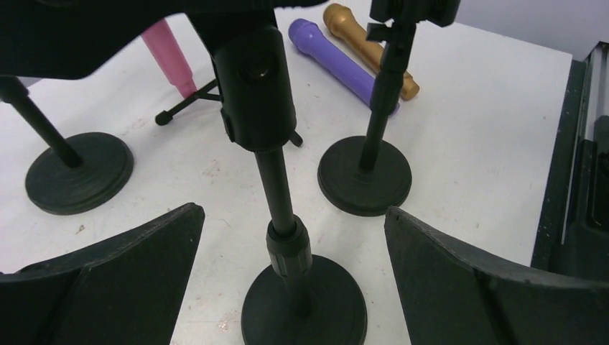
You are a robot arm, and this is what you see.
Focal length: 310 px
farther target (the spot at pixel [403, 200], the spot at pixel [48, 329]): The spot at pixel [403, 200]
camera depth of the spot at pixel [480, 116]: 44 cm
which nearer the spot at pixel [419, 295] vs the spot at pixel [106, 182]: The spot at pixel [419, 295]
